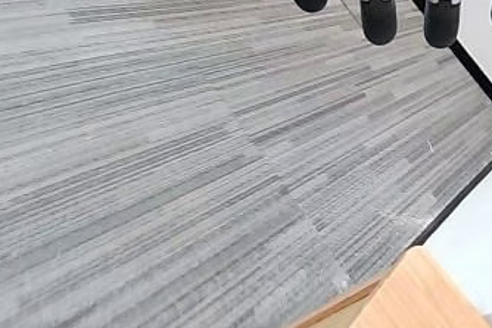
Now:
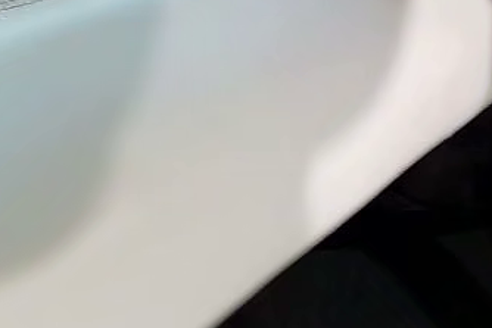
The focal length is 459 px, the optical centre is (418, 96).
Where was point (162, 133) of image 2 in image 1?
out of view
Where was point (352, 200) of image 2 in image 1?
out of view
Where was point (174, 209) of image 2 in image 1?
out of view
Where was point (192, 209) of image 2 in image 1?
out of view
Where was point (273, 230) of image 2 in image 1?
out of view
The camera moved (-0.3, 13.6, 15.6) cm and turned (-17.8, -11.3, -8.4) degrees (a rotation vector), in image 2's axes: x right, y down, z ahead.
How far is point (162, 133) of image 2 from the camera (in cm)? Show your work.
Same point in image 1: out of view, so can't triangulate
Depth ≈ 6.5 cm
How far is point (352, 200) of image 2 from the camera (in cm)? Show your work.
Same point in image 1: out of view, so can't triangulate
Depth ≈ 8.2 cm
